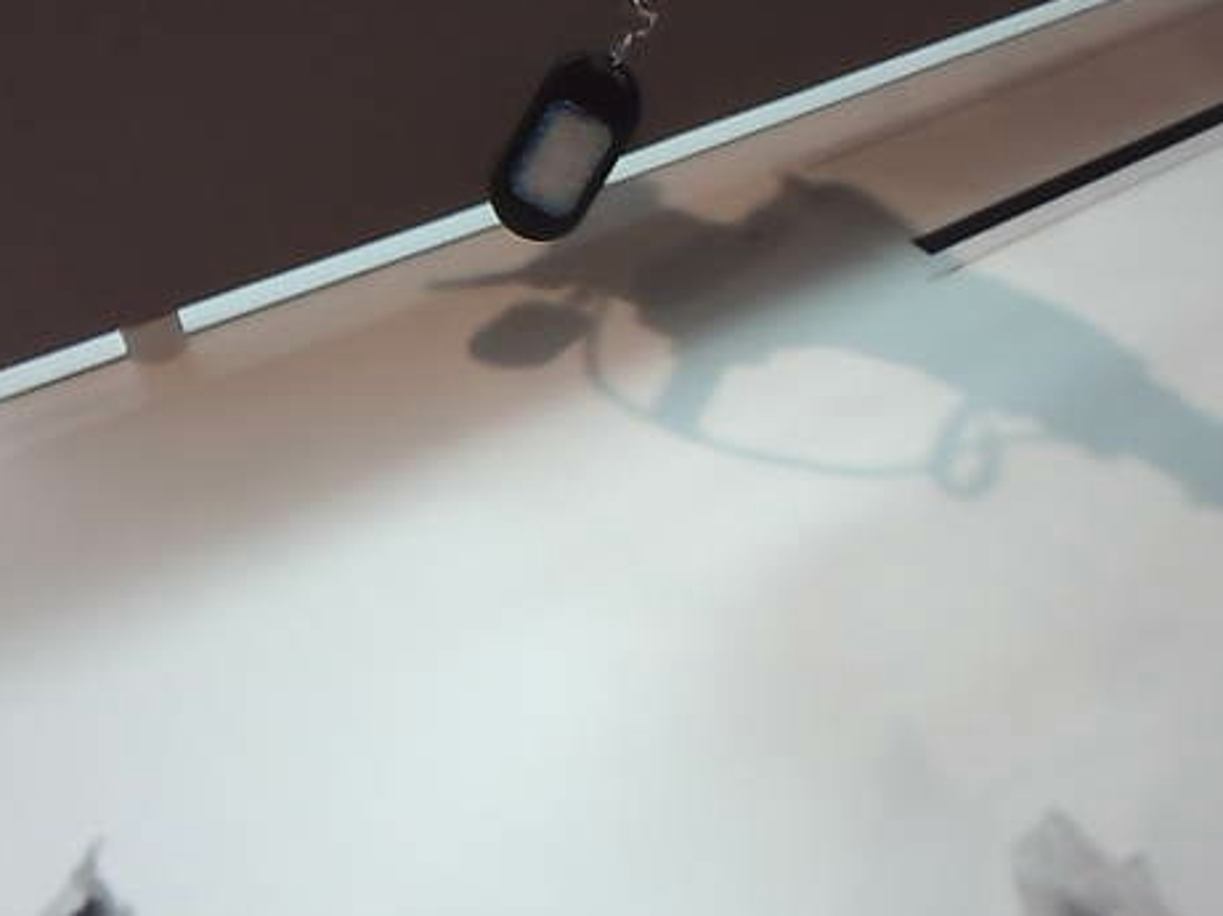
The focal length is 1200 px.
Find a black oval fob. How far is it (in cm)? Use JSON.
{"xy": [579, 120], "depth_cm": 46.1}
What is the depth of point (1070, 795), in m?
0.37
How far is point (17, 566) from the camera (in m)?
0.43
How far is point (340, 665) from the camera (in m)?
0.40
